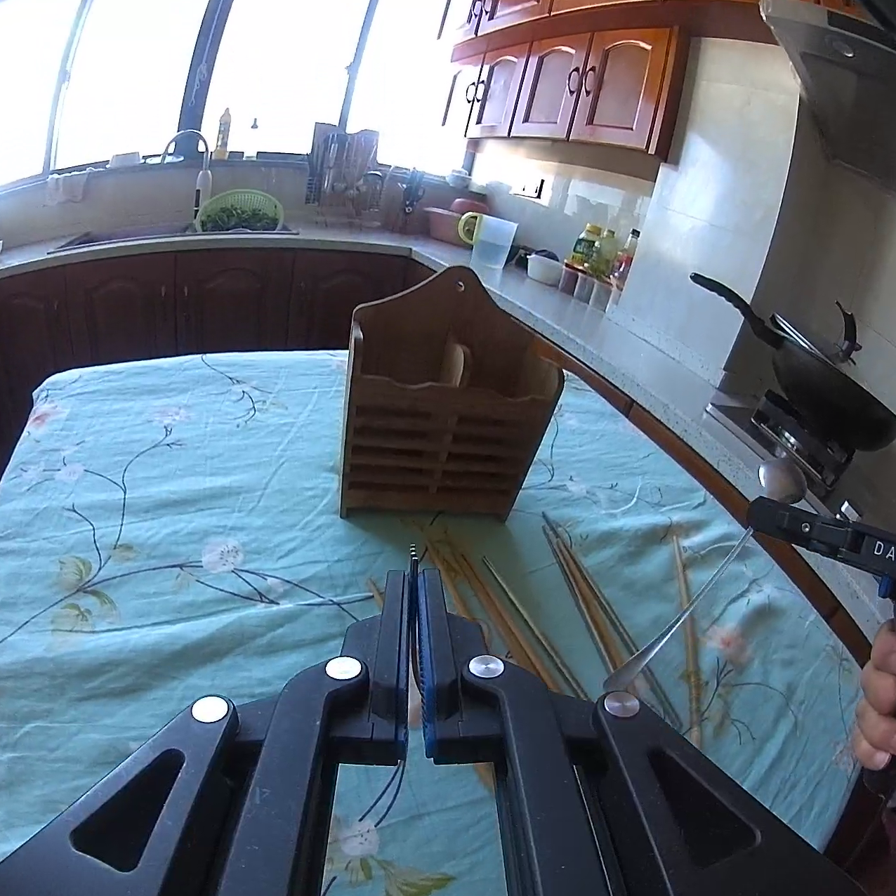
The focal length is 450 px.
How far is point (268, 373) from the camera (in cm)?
54.8
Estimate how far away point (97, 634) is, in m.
0.222
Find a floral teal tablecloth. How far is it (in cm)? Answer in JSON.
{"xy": [147, 484], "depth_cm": 34.9}
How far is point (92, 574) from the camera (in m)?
0.258
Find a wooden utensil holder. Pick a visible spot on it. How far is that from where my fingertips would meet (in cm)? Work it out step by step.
Where the fingertips would meet: at (405, 588), depth ≈ 13.1 cm
Wooden utensil holder: at (449, 406), depth ≈ 31.6 cm
Forward = object depth − fingertip depth = 31.6 − 13.1 = 18.5 cm
Right of the fingertips ≈ 3.1 cm
Down from the fingertips ≈ -8.1 cm
Distance = √(forward² + right² + down²) = √(18.5² + 3.1² + (-8.1)²) = 20.4 cm
